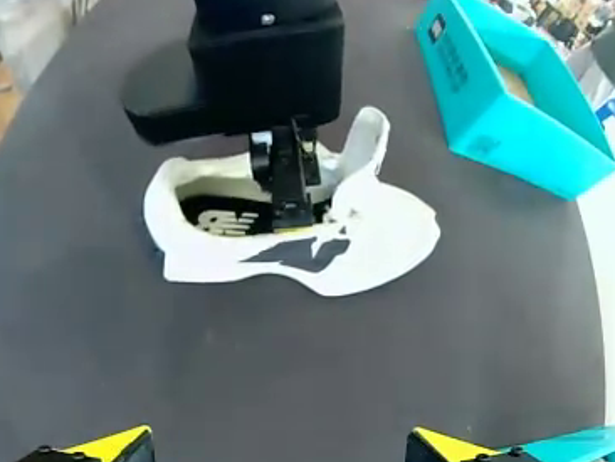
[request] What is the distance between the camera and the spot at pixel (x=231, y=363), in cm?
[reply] roughly 30 centimeters
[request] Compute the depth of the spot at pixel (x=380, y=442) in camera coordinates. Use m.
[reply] roughly 0.30 meters
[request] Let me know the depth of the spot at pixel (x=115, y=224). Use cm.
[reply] roughly 34 centimeters
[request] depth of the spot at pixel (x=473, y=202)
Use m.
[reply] roughly 0.46 meters
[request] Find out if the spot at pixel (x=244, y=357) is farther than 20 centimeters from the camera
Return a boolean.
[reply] true
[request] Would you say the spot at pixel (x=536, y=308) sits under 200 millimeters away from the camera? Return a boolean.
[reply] false
